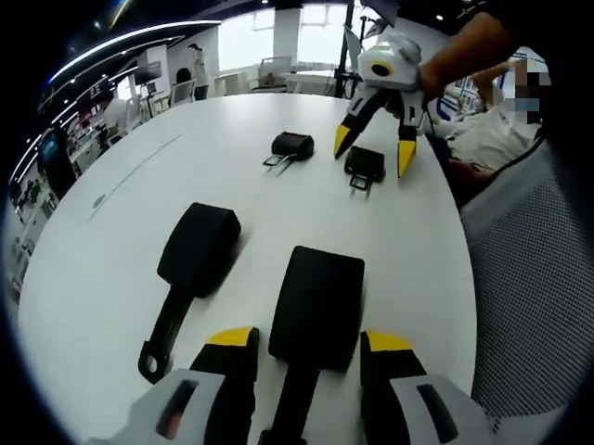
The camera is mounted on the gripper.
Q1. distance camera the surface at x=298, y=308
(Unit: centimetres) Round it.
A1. That's 11 centimetres.

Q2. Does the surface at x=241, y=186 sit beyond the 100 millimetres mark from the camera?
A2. Yes.

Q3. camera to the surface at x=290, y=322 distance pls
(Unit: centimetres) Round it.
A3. I'd estimate 10 centimetres.

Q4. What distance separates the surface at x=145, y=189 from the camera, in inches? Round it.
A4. The camera is 9 inches from the surface at x=145, y=189.

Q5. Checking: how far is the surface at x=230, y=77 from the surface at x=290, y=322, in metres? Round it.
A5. I get 4.22 metres.

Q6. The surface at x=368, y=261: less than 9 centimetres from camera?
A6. No.

